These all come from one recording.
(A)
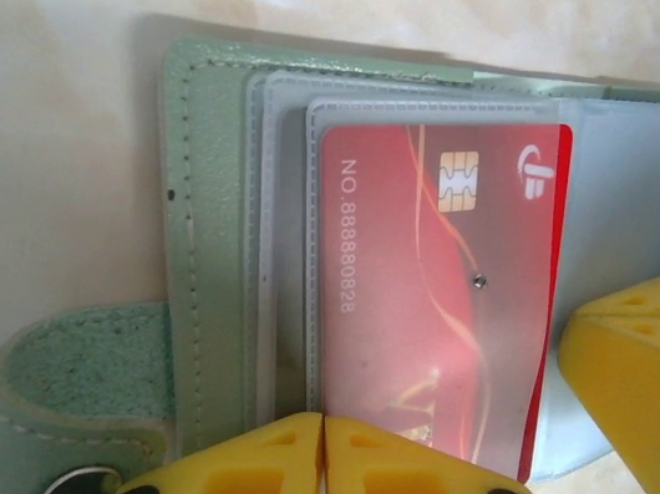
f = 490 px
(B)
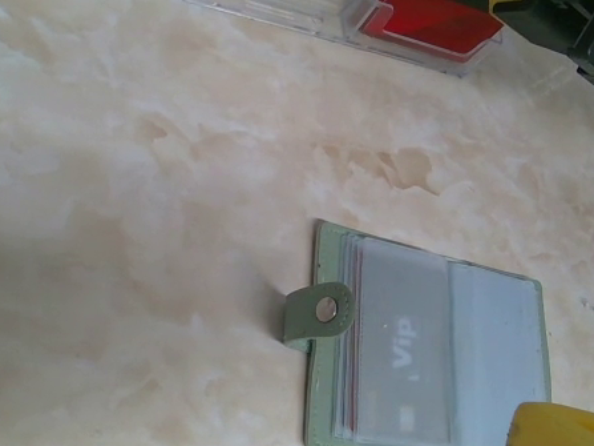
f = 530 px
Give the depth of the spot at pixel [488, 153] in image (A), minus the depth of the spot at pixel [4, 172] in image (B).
-98 mm
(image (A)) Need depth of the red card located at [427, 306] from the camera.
Approx. 92 mm
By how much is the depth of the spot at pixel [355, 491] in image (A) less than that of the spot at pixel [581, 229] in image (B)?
315 mm
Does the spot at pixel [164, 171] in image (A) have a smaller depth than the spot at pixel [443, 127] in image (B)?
Yes
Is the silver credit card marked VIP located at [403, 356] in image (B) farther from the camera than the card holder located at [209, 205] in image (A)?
Yes
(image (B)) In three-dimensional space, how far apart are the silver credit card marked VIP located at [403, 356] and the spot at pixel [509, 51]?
Approx. 256 mm
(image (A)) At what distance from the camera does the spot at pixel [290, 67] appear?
Approx. 81 mm
